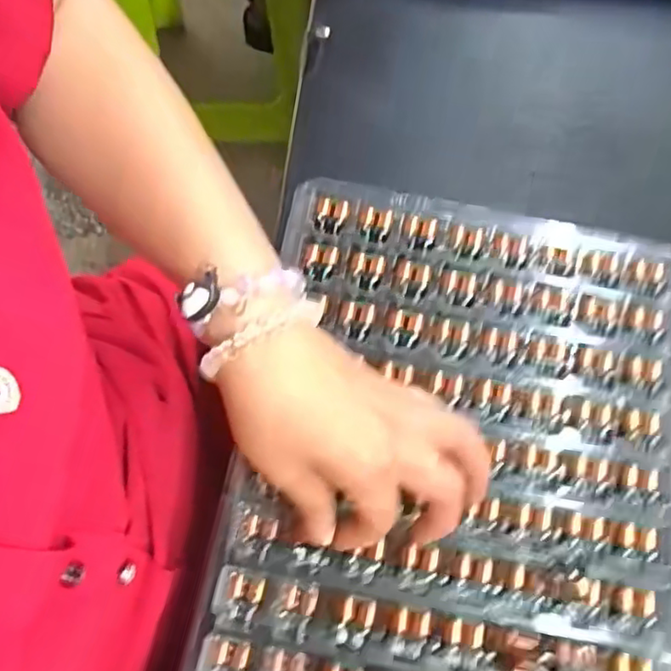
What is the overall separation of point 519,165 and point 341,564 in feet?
0.97

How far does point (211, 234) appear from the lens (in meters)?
0.27

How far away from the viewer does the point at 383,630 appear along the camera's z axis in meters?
0.29

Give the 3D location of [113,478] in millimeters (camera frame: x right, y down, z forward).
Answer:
(-105, 69, 284)

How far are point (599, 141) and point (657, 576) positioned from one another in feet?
0.97

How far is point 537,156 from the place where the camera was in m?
0.44

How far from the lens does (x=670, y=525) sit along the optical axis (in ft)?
1.04

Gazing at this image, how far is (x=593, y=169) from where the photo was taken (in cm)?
44.4

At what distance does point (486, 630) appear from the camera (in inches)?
11.52

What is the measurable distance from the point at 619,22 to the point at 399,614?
1.467 ft

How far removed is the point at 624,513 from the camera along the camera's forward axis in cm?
32.0

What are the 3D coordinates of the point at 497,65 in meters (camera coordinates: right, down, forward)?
(0.117, -0.190, 0.463)

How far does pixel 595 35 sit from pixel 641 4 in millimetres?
54

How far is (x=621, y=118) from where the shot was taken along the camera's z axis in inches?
18.04

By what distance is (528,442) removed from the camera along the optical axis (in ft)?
1.09

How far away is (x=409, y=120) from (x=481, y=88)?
0.06m

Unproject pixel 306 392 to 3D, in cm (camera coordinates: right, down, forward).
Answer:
(-1.2, 2.5, 25.2)
